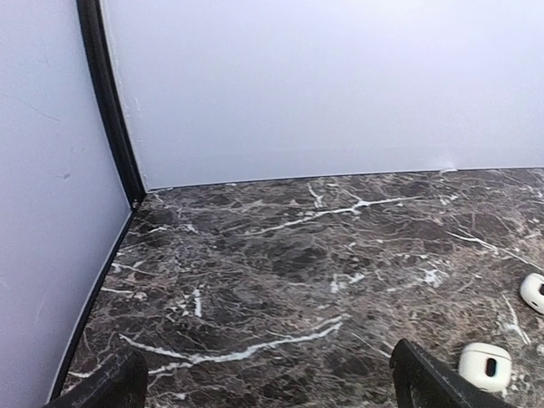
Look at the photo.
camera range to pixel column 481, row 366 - 19.2 centimetres.
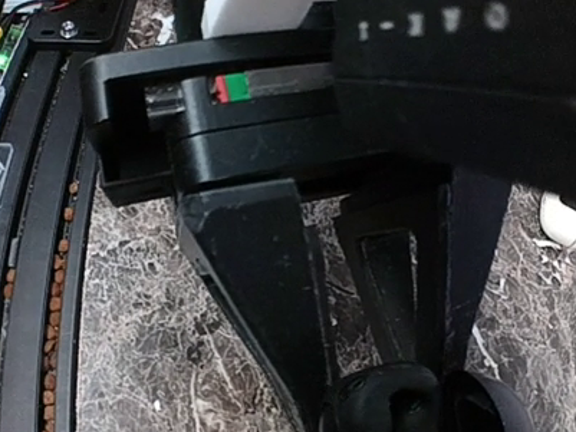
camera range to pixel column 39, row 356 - 22.6 centimetres.
